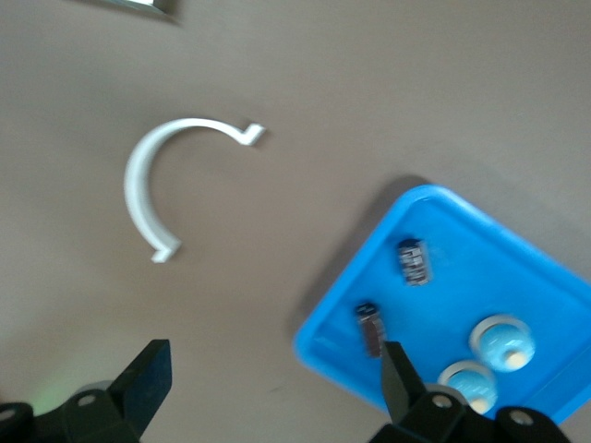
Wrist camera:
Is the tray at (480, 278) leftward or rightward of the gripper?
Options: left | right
right

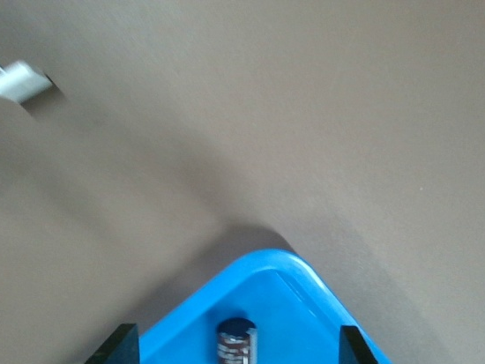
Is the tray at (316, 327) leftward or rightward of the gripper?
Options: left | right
right

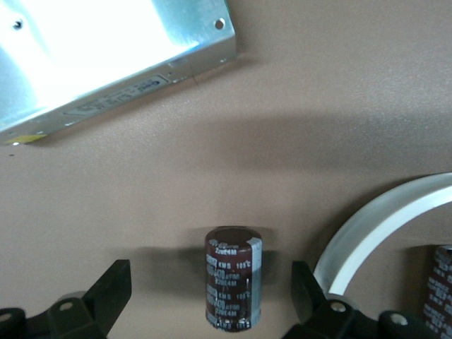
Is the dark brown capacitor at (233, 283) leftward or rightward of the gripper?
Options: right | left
right

